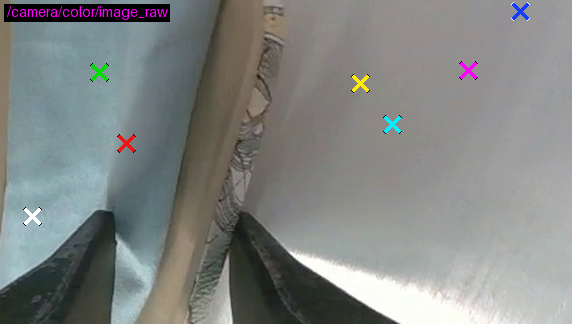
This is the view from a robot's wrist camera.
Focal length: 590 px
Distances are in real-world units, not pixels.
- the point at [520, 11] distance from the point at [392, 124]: 0.032 meters.
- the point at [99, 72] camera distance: 0.117 meters.
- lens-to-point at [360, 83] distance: 0.132 meters.
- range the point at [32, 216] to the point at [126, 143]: 0.037 meters.
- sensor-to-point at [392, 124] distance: 0.134 meters.
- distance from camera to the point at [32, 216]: 0.135 meters.
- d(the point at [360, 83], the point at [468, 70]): 0.021 meters.
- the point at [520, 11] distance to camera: 0.120 meters.
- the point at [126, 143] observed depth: 0.119 meters.
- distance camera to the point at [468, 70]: 0.126 meters.
